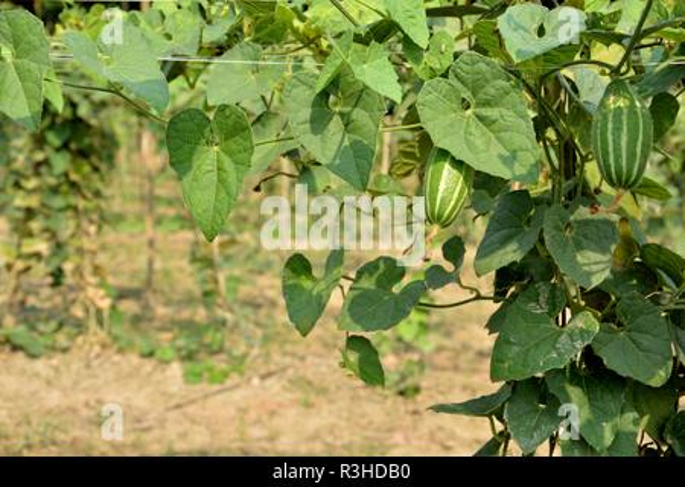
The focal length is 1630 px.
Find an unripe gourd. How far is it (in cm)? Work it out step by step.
Location: (621, 136)
Endpoints: (620, 79), (623, 189)
Apparent size = sqrt((623 - 620)^2 + (189 - 79)^2) = 110 px
Physical size ≈ 8.2 cm
Depth = focal length * physical size / apparent size = 1630 * 8.2 / 110 = 121.5 cm
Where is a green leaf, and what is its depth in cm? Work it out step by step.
Location: (210, 162)
Endpoints: (210, 239), (216, 110)
Apparent size = sqrt((216 - 210)^2 + (239 - 110)^2) = 129 px
Physical size ≈ 10.1 cm
Depth = focal length * physical size / apparent size = 1630 * 10.1 / 129 = 127.6 cm
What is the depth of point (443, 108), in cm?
126.0
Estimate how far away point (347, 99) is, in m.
1.29
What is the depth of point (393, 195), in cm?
158.1
